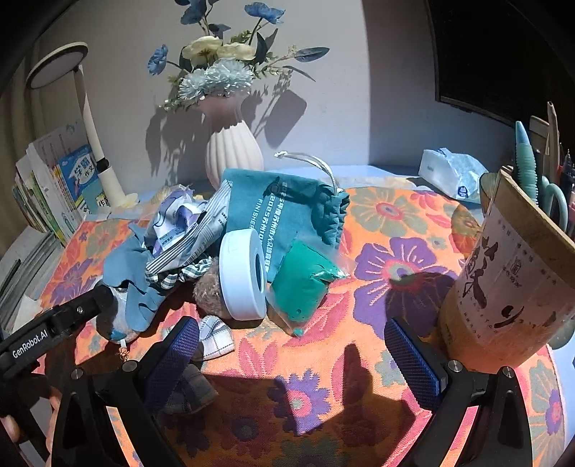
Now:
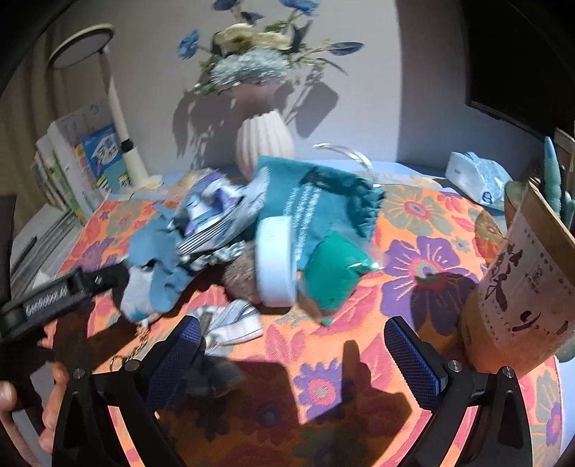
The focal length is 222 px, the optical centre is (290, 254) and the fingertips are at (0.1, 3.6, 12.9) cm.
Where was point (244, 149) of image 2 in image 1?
[213, 163]
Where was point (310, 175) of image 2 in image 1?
[274, 185]
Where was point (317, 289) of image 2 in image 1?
[285, 300]
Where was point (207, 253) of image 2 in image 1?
[174, 271]
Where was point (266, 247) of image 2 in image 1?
[229, 261]
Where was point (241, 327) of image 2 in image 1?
[213, 343]
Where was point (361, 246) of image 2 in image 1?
[326, 253]
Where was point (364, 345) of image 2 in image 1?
[338, 353]
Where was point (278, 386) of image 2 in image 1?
[253, 399]
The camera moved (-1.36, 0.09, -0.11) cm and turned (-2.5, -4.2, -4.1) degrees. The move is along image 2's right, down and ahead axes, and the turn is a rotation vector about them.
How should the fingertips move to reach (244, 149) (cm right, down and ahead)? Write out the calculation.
In image 1: (213, 163)
Lens distortion: too large to triangulate
Depth ≈ 29.2 cm
Right of the camera ≈ -6.6 cm
Down from the camera ≈ -15.3 cm
From the fingertips = (right, down, depth) - fingertips = (-6.6, -15.3, 29.2) - (0.1, 3.6, 12.9) = (-6.7, -18.9, 16.3) cm
Would closing now pinch that exact spot? no
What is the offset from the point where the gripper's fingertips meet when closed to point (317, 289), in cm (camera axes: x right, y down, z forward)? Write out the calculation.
In image 1: (285, 300)
Lens distortion: small
Corrected for the turn = (285, 300) rotated by (2.5, 4.2, 4.1) degrees = (298, 290)
Disparity in x = 298 - 317 = -19 px
Pixels from centre = 298 - 290 = 8 px
Depth = (focal length * move right - pixels from centre * move ahead) / disparity = (222 * (-1.36) - 8 * (-0.11)) / (-19) = (-301.92 - (-0.88)) / (-19) = -301.04 / (-19) = 15.8 cm
Right of the camera = (x - centre x) * depth / focal length = (317 - 290) * 15.8 / 222 = 1.9 cm
Down from the camera = (y - centre y) * depth / focal length = (289 - 254) * 15.8 / 222 = 2.5 cm
From the fingertips = (right, down, depth) - fingertips = (1.9, 2.5, 15.8) - (0.1, 3.6, 12.9) = (1.8, -1.1, 2.9) cm
Would closing now pinch that exact spot? no
